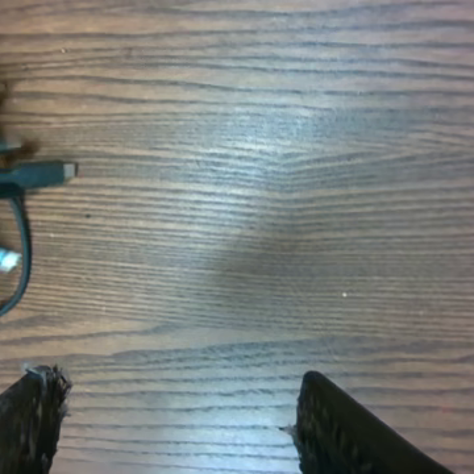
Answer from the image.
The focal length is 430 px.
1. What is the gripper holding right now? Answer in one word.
Nothing
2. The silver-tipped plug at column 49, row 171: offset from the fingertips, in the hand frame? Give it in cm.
7.5 cm left, 0.6 cm up and 15.2 cm forward from the fingertips.
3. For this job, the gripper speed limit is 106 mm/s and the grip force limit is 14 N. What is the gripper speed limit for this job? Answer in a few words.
106 mm/s
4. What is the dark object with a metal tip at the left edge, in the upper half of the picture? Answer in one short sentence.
It is a dark cable connector that looks like a USB plug.
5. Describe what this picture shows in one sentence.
A dark wood-grain surface seen from above, with some cables and a connector at the left edge and two black gripper fingers at the bottom.
